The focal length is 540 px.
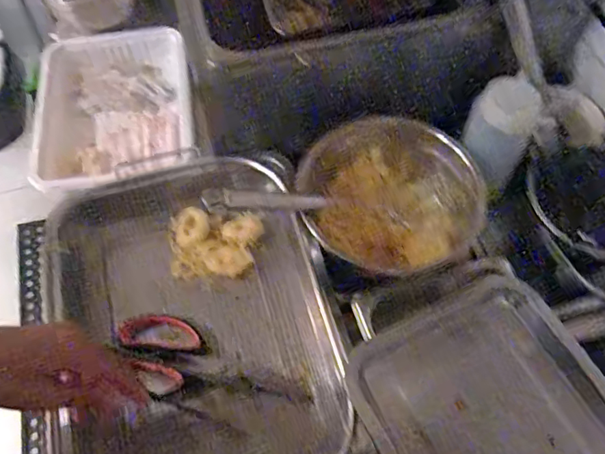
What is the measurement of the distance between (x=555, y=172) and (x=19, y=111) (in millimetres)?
1645

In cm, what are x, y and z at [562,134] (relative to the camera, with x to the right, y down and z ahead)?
(26.0, -9.2, 53.5)

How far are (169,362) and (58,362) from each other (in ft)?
0.534

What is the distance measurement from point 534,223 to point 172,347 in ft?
1.328

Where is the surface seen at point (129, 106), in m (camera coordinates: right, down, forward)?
(-0.251, -0.175, 0.777)

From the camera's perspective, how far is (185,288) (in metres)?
0.626

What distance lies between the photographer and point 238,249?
631 millimetres

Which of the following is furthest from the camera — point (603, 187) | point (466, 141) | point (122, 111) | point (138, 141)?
point (122, 111)

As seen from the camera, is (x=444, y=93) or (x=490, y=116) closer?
(x=490, y=116)

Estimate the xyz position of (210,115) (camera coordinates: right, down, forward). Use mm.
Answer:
(-111, -135, 649)

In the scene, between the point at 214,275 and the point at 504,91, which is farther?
the point at 214,275

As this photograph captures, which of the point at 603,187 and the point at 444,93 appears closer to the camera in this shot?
the point at 603,187

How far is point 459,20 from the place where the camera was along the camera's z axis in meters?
0.615

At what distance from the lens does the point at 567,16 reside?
0.595m

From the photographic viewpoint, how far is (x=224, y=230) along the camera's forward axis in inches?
25.19

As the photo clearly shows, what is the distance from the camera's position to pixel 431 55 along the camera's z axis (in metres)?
0.627

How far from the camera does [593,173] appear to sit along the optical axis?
0.541m

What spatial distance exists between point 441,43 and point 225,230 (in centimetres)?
33.3

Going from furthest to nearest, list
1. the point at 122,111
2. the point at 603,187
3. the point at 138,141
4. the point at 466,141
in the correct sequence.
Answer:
1. the point at 122,111
2. the point at 138,141
3. the point at 466,141
4. the point at 603,187

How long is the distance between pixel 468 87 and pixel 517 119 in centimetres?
10.7

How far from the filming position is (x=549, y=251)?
0.539 meters

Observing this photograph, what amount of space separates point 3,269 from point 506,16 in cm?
180.8

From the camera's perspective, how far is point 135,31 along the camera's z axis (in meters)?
0.781
